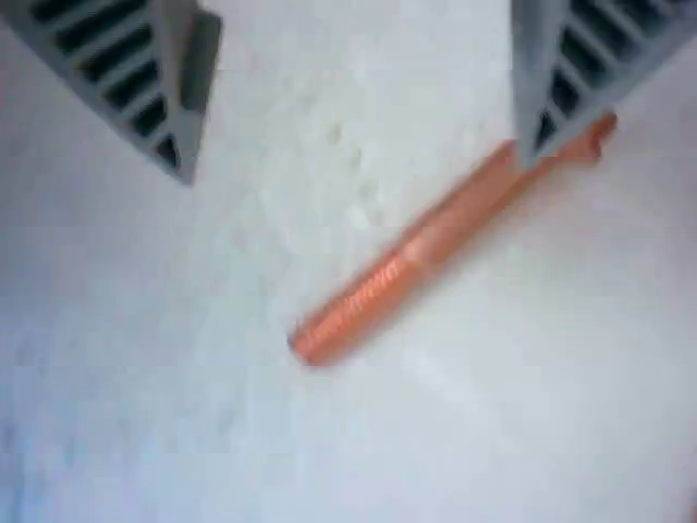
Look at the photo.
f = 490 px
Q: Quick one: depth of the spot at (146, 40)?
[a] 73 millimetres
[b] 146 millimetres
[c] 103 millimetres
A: [a] 73 millimetres
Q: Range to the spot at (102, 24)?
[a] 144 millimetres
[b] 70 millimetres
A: [b] 70 millimetres
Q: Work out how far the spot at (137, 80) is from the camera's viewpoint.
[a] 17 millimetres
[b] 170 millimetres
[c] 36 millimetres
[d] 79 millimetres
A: [d] 79 millimetres
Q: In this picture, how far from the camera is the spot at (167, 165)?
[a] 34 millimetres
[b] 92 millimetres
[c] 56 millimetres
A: [b] 92 millimetres
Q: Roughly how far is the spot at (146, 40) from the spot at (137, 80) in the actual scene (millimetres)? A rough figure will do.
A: 8 millimetres
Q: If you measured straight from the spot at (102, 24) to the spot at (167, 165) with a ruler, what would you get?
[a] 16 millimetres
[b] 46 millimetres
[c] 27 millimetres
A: [c] 27 millimetres
